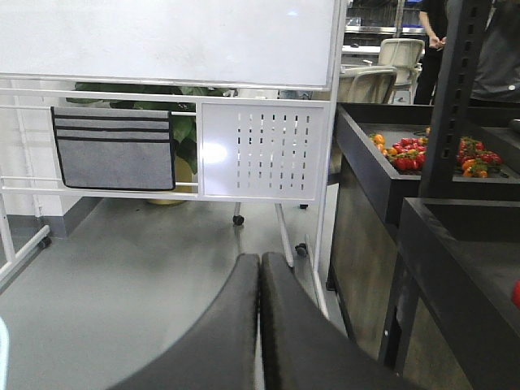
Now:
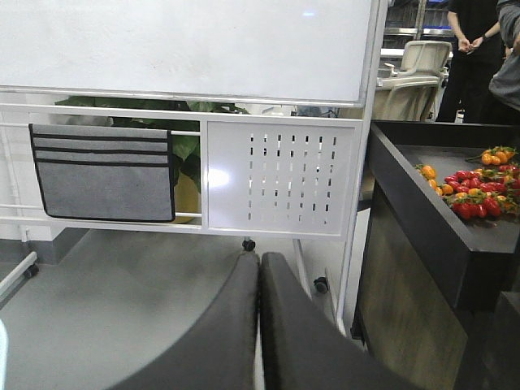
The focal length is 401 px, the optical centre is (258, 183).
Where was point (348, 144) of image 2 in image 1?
[318, 121]
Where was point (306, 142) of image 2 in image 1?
[284, 120]
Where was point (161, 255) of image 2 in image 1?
[159, 229]
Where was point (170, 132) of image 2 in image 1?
[170, 112]
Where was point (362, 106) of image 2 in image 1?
[329, 89]
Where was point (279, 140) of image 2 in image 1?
[262, 119]
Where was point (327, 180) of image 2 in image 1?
[302, 153]
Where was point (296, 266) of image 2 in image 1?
[279, 233]
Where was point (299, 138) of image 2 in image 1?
[278, 117]
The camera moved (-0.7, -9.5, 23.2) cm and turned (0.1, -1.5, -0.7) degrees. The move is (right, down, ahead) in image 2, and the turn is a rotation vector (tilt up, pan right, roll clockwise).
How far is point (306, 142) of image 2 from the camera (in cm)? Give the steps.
Match in image 1: (284, 120)
Lens distortion: small
Corrected for the turn = (284, 120) rotated by (-0.1, 1.5, 0.7) degrees = (295, 121)
Shift in y = 121 - 142 = -21 px
Pixels from centre = 121 - 183 = -62 px
Depth = (focal length * move down - pixels from centre * move ahead) / shift = (401 * (-9.5) - (-62) * 23.2) / (-21) = (-3809.5 - (-1438.4)) / (-21) = -2371.1 / (-21) = 112.9 cm
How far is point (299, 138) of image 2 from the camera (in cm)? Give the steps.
Match in image 1: (278, 117)
Lens distortion: small
Corrected for the turn = (278, 117) rotated by (-0.1, 1.5, 0.7) degrees = (289, 118)
Shift in y = 118 - 138 = -20 px
Pixels from centre = 118 - 183 = -65 px
Depth = (focal length * move down - pixels from centre * move ahead) / shift = (401 * (-9.5) - (-65) * 23.2) / (-20) = (-3809.5 - (-1508)) / (-20) = -2301.5 / (-20) = 115.1 cm
